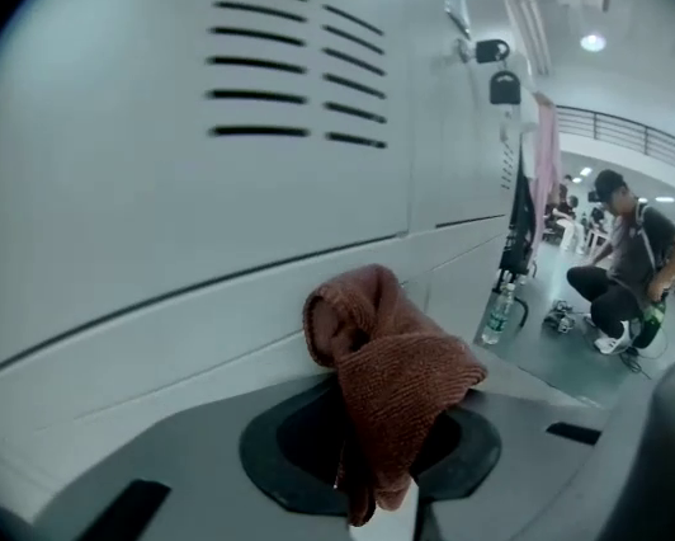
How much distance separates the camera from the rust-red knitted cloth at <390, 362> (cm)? Approximately 7.3 centimetres
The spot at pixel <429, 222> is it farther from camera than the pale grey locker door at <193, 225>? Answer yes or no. Yes
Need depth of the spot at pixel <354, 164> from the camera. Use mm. Approximately 62 millimetres
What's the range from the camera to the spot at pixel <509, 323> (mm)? Approximately 840 millimetres
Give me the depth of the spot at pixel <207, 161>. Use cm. Approximately 3.8 centimetres
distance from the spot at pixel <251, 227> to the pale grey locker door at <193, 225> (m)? Approximately 0.015 metres
